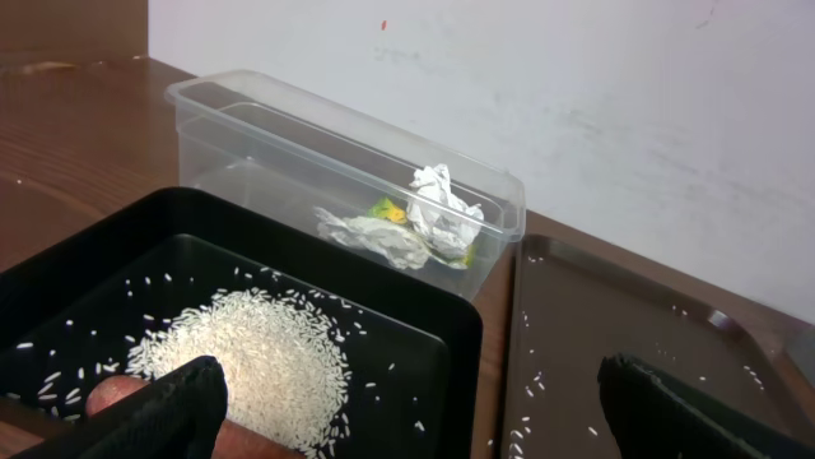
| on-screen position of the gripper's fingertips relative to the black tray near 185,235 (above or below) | below |
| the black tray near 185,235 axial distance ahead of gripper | 235 millimetres |
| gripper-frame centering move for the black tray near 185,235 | left by 188 millimetres, down by 83 millimetres |
